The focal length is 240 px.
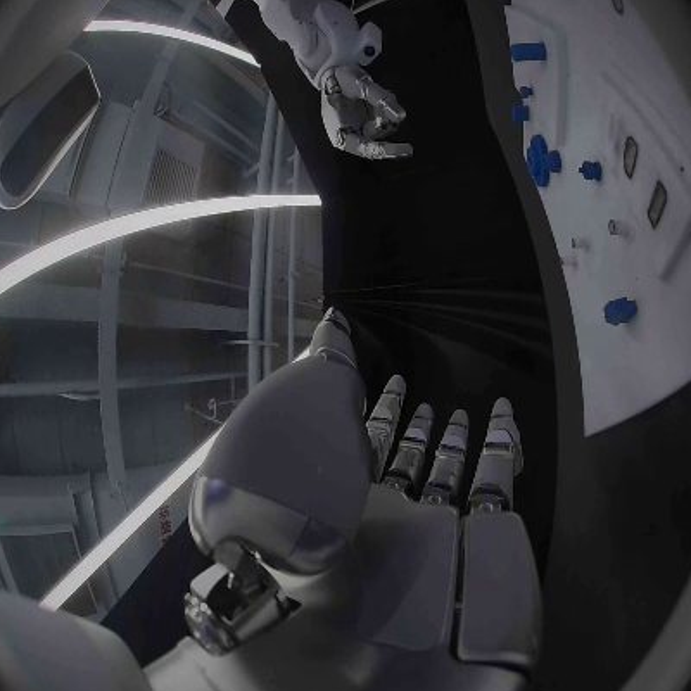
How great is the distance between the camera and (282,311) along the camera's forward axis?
2.374 metres

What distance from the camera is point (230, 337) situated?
6.901 feet

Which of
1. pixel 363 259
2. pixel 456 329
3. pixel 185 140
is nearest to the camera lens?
pixel 456 329

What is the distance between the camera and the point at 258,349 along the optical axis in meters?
2.059

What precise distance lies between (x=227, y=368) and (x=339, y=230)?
152.5 centimetres

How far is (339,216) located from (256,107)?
7.849 ft

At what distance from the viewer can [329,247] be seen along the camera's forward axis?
1400mm

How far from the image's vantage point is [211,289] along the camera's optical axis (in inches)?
78.20

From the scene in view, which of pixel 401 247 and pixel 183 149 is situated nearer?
pixel 401 247

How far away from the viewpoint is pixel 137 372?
4.786ft

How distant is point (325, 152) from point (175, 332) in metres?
1.662

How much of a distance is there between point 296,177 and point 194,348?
1.800m

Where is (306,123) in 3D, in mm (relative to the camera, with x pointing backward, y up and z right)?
(-1072, 984, -207)

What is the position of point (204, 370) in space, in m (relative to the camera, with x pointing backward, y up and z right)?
(-1.931, -0.186, -1.294)

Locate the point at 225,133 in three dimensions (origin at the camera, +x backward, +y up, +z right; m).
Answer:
(-2.095, 1.974, -1.376)

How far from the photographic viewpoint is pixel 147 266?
1.486 meters

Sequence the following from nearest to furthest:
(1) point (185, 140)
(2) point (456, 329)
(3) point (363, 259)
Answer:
(2) point (456, 329), (3) point (363, 259), (1) point (185, 140)

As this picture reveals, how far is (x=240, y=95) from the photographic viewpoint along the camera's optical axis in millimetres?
2161

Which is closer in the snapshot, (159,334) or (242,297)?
(159,334)

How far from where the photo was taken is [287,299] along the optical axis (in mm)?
2406

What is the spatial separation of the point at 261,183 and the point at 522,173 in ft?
8.132

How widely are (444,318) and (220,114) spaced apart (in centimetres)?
299.0
